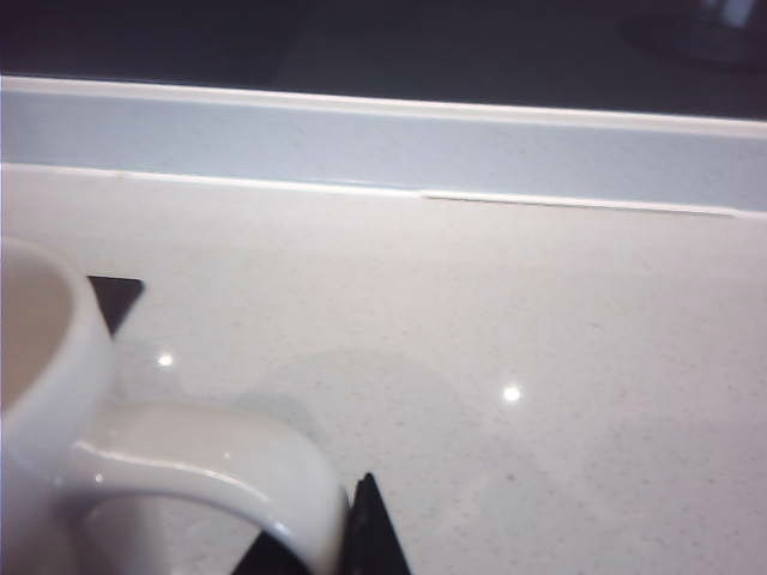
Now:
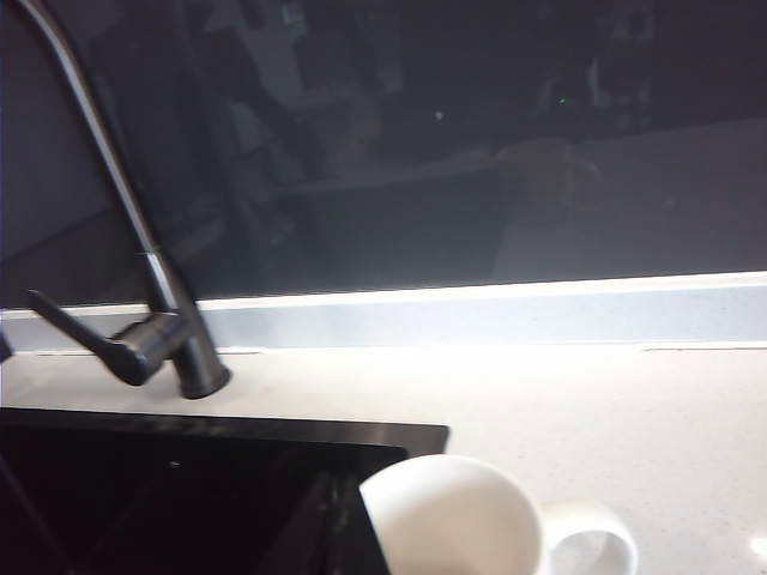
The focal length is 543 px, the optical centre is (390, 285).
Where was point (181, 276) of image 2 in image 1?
out of view
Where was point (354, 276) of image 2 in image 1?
[31, 47]
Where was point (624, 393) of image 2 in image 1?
[392, 248]
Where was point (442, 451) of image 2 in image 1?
[123, 313]
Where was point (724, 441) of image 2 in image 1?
[494, 311]
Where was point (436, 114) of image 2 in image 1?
out of view
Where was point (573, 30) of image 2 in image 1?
out of view
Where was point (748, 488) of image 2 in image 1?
[512, 370]
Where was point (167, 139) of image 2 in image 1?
out of view
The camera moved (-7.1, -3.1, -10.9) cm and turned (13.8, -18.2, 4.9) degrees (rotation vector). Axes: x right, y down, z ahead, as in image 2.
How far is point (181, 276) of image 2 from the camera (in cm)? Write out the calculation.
Match in image 1: out of view, so can't triangulate
Depth by eye ≈ 48.9 cm
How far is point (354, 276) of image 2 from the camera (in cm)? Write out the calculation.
Match in image 1: (31, 47)
Lens distortion: small
With the camera's turn undone = (31, 47) rotated by (-13.8, 18.2, -4.9) degrees = (246, 230)
Disparity in x = 246 − 354 = -108 px
Pixels from centre = 246 − 390 = -144 px
Depth = (focal length × move right − pixels from centre × move ahead) ÷ disparity = (543 × (-7.1) − (-144) × (-10.9)) ÷ (-108) = (-3855.3 − 1569.6) ÷ (-108) = -5424.9 ÷ (-108) = 50.2 cm
